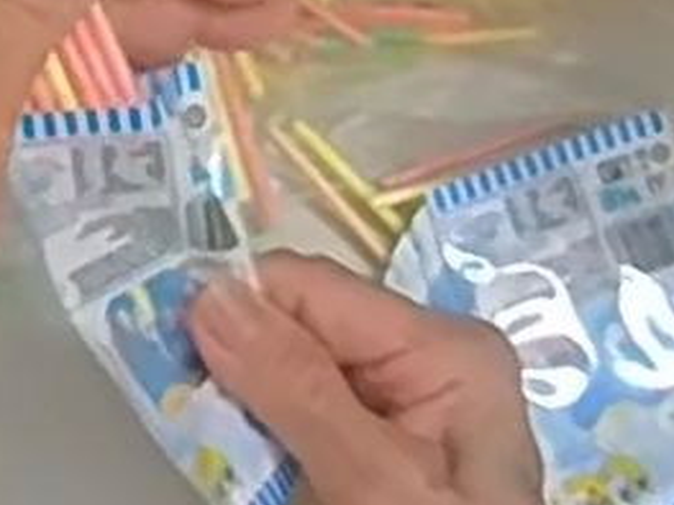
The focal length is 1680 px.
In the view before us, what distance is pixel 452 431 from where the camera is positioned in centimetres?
37.0

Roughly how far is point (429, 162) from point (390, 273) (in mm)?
39

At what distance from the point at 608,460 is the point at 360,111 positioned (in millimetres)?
114

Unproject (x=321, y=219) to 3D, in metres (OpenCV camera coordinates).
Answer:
(-0.004, -0.009, 0.463)

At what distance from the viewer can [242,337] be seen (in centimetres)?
36.2

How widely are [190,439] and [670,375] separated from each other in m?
0.154

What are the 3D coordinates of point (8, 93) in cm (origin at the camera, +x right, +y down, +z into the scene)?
(-6.0, -2.9, 30.5)

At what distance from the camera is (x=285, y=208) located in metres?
0.463

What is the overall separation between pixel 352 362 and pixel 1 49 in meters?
0.112

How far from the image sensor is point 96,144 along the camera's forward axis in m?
0.337

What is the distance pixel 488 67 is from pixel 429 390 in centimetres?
12.9

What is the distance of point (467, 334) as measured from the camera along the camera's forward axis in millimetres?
375

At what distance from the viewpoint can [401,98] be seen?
0.465 metres

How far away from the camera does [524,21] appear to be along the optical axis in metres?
0.480

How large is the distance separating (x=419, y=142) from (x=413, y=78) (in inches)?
0.75

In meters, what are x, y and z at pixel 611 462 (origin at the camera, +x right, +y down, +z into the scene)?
(0.070, 0.054, 0.447)

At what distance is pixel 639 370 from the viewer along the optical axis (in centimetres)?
45.3

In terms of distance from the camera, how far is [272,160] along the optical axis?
0.466 metres
